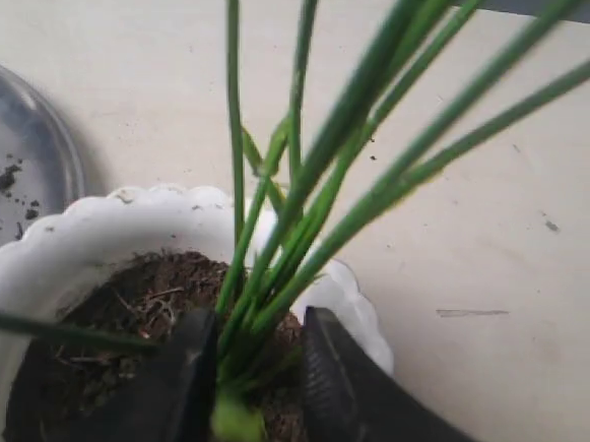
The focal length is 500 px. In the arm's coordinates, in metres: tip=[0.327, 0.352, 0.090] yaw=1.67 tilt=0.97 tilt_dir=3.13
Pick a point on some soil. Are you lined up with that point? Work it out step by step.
Soil: pixel (121, 307)
Where the gripper would land if it went straight down: (213, 432)
Offset right in the picture ≈ -0.039 m
Offset up in the picture ≈ 0.025 m
Picture right, in the arm's axes = (cos(yaw), sin(yaw)) = (cos(1.67), sin(1.67)) = (-0.099, 0.995)
Picture up, in the arm's axes = (-sin(yaw), cos(yaw)) = (-0.995, -0.099)
Move = offset right × picture right + offset up × picture up = -0.039 × (-0.099, 0.995) + 0.025 × (-0.995, -0.099) = (-0.021, -0.041) m
Goal = tip + move = (0.327, 0.352) + (-0.021, -0.041) = (0.306, 0.311) m
Distance to move = √((-0.021)² + (-0.041)²) = 0.046 m
Lined up (within 0.02 m)? 0.046 ≥ 0.02, so no
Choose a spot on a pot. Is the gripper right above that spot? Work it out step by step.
Pot: pixel (63, 243)
Where the gripper would land if it went straight down: (213, 432)
Offset right in the picture ≈ -0.056 m
Offset up in the picture ≈ 0.036 m
Picture right, in the arm's axes = (cos(yaw), sin(yaw)) = (cos(1.67), sin(1.67)) = (-0.099, 0.995)
Picture up, in the arm's axes = (-sin(yaw), cos(yaw)) = (-0.995, -0.099)
Move = offset right × picture right + offset up × picture up = -0.056 × (-0.099, 0.995) + 0.036 × (-0.995, -0.099) = (-0.030, -0.059) m
Goal = tip + move = (0.327, 0.352) + (-0.030, -0.059) = (0.297, 0.293) m
Distance to move = √((-0.030)² + (-0.059)²) = 0.066 m
Lined up (within 0.02 m)? 0.066 ≥ 0.02, so no
